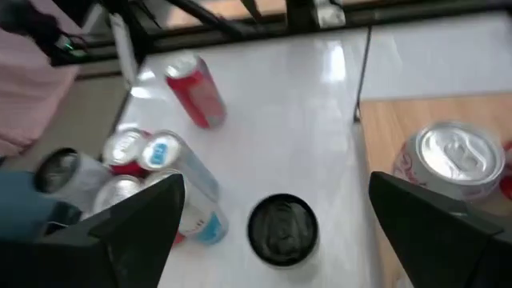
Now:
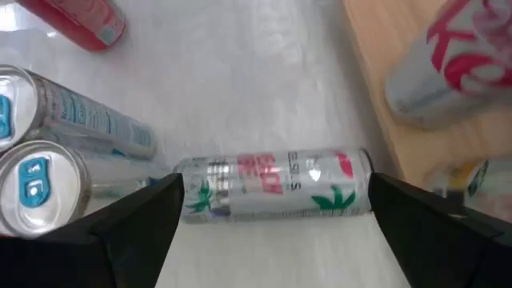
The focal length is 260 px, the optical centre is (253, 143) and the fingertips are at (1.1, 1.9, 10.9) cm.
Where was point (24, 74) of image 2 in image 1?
[177, 137]
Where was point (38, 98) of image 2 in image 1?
[178, 150]
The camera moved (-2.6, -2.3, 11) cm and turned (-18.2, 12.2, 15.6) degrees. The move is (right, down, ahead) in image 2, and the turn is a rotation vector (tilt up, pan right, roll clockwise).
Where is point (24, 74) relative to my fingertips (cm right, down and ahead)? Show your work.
Same point in image 1: (177, 137)
Lens distortion: small
With the camera's turn undone = (177, 137) rotated by (18.2, -12.2, -15.6) degrees = (96, 80)
Parallax in x = 96 - 24 = 72 px
Pixels from centre = 96 - 253 = -157 px
Depth = (focal length * move right - pixels from centre * move ahead) / parallax = (260 * (-2.6) - (-157) * 11) / 72 = (-676 - (-1727)) / 72 = 1051 / 72 = 14.6 cm
Right of the camera = (x - centre x) * depth / focal length = (24 - 253) * 14.6 / 260 = -12.9 cm
Down from the camera = (y - centre y) * depth / focal length = (74 - 143) * 14.6 / 260 = -3.9 cm
From the fingertips = (right, down, depth) - fingertips = (-12.9, -3.9, 14.6) - (1.1, 1.9, 10.9) = (-14.0, -5.8, 3.7) cm
Is that point where the fingertips would close? no
